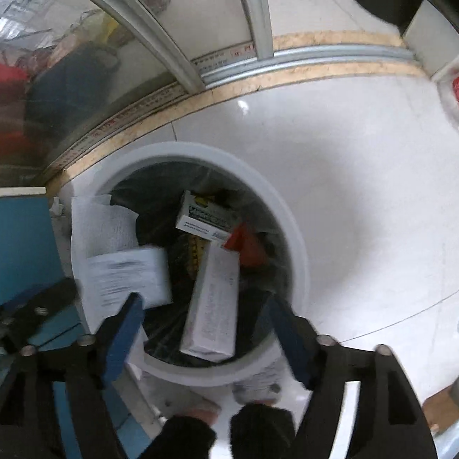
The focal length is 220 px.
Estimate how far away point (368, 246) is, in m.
0.342
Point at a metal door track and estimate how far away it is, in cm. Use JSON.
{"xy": [282, 60], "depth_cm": 32.1}
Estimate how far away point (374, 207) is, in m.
0.328
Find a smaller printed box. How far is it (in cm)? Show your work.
Position in the image: (203, 219)
Edges: (200, 237), (214, 203)
Span in pixels = sqrt((214 - 200)^2 + (237 - 203)^2) = 37 px
True span ≈ 5.2 cm
Distance = focal length * true span / span in pixels = 220 * 5.2 / 37 = 30.9 cm
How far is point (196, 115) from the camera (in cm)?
40.1
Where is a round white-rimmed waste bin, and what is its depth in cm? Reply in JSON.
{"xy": [292, 226], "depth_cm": 13.6}
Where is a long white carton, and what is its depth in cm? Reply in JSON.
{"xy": [212, 304], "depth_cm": 22.2}
